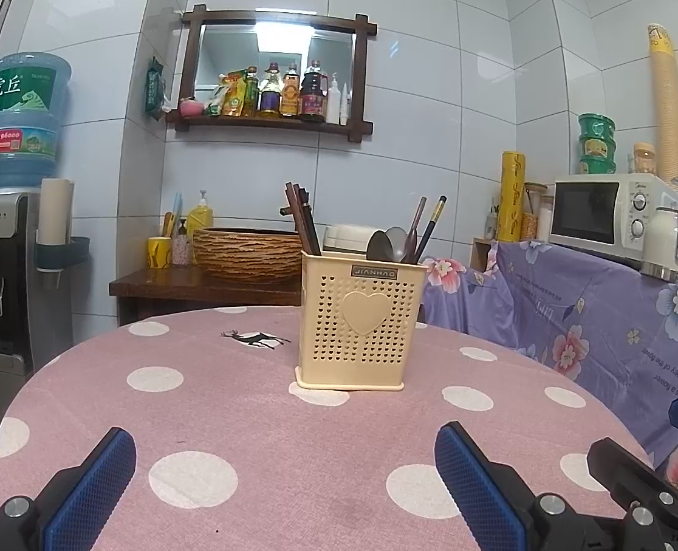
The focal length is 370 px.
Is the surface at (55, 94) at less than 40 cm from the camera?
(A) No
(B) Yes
(A) No
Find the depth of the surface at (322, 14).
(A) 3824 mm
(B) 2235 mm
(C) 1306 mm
(C) 1306 mm
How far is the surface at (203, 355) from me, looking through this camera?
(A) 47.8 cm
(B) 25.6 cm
(A) 47.8 cm
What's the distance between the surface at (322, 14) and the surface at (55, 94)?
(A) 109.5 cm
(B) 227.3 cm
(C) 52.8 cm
(A) 109.5 cm
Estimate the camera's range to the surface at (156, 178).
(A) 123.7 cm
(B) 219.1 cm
(A) 123.7 cm
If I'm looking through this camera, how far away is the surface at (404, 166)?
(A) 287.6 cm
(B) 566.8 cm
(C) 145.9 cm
(C) 145.9 cm
